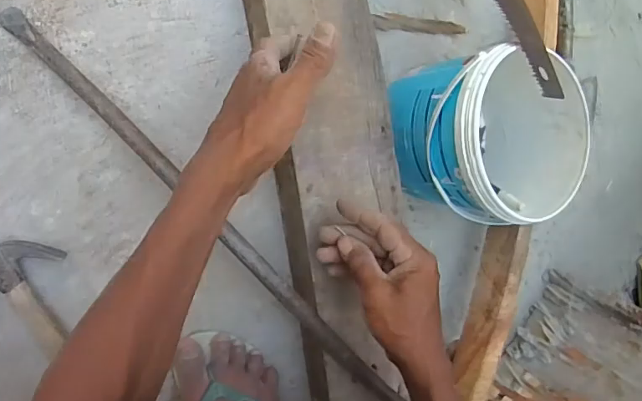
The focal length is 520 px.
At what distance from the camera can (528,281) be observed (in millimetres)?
769

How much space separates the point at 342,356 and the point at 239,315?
129mm

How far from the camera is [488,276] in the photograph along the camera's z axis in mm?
617

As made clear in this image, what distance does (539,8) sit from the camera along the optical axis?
61.9 cm

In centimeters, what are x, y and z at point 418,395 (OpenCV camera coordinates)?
(8.8, 16.5, 41.4)

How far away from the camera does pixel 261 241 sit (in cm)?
57.1

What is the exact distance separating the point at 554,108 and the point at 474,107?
0.540ft

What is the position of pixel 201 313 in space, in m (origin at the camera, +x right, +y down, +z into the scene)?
(-0.133, 0.128, 0.561)

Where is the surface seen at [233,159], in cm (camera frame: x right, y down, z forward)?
(-5.7, -2.7, 33.6)

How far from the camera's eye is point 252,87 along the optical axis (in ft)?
1.164

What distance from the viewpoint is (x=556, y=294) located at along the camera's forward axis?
0.720 metres

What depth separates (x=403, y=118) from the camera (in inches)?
21.53

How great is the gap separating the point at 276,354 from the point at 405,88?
0.337m

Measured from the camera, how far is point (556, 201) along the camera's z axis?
51.2 centimetres

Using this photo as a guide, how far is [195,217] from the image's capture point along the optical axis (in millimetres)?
318
